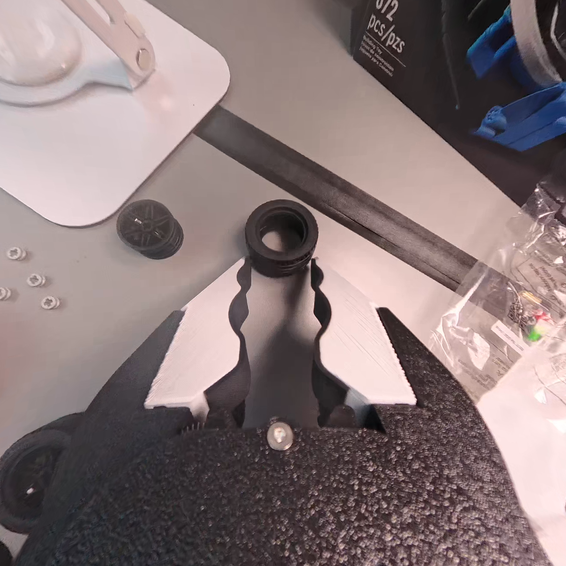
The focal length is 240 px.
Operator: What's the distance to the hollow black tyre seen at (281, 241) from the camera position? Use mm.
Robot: approximately 163 mm
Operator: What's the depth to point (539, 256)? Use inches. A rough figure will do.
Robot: approximately 6 in
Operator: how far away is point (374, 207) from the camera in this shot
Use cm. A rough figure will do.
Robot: approximately 18 cm
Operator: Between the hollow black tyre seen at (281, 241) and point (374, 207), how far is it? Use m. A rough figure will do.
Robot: approximately 0.07 m
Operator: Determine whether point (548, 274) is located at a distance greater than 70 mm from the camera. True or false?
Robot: true
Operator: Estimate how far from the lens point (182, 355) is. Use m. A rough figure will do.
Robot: approximately 0.07 m
